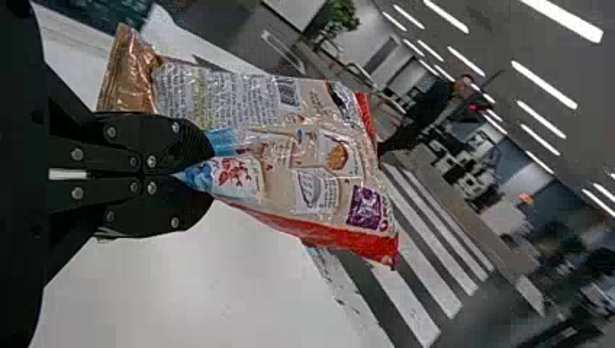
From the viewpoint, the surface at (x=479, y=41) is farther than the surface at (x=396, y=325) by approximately four hundred centimetres.
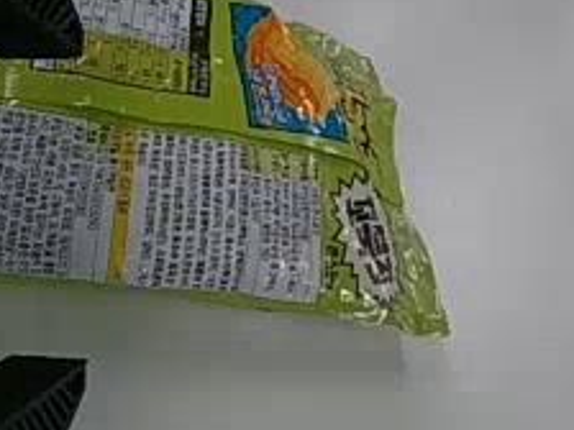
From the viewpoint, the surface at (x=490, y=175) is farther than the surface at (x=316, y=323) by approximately nine centimetres.
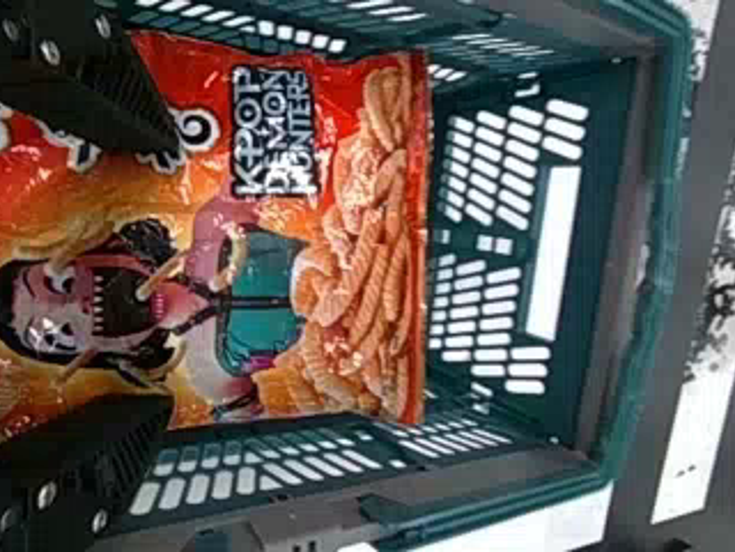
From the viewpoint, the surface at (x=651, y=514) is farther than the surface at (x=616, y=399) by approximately one hundred eighty-nine centimetres.
